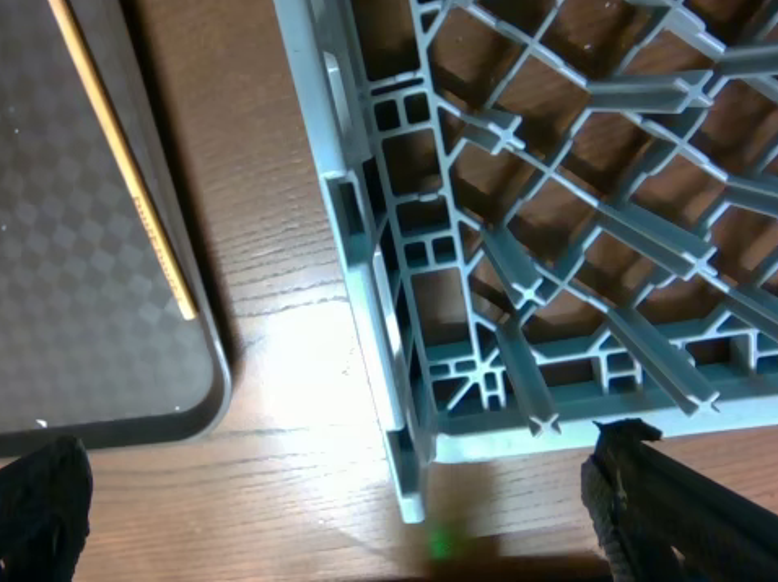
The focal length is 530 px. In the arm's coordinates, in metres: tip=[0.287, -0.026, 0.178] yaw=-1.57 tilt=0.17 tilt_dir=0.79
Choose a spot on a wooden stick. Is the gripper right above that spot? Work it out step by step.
Wooden stick: pixel (187, 311)
Spot straight below the gripper: (362, 309)
Gap right in the image ~ -0.104 m
Gap up in the image ~ -0.042 m
Image right, in the arm's axes = (cos(yaw), sin(yaw)) = (cos(-1.57), sin(-1.57)) = (0.001, -1.000)
Image up, in the arm's axes = (-sin(yaw), cos(yaw)) = (1.000, 0.001)
Move = gap right * image right + gap up * image up = -0.104 * (0.001, -1.000) + (-0.042) * (1.000, 0.001) = (-0.042, 0.104) m
Target = tip + move = (0.287, -0.026) + (-0.042, 0.104) = (0.245, 0.078) m
Distance to move = sqrt((-0.042)**2 + 0.104**2) = 0.112 m
Lined up (within 0.02 m)? 0.112 >= 0.02, so no
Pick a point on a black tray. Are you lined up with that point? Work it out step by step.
Black tray: pixel (5, 338)
Spot straight below the gripper: (362, 309)
Gap right in the image ~ -0.227 m
Gap up in the image ~ -0.069 m
Image right, in the arm's axes = (cos(yaw), sin(yaw)) = (cos(-1.57), sin(-1.57)) = (0.001, -1.000)
Image up, in the arm's axes = (-sin(yaw), cos(yaw)) = (1.000, 0.001)
Move = gap right * image right + gap up * image up = -0.227 * (0.001, -1.000) + (-0.069) * (1.000, 0.001) = (-0.069, 0.227) m
Target = tip + move = (0.287, -0.026) + (-0.069, 0.227) = (0.218, 0.201) m
Distance to move = sqrt((-0.069)**2 + 0.227**2) = 0.237 m
Lined up (within 0.02 m)? 0.237 >= 0.02, so no
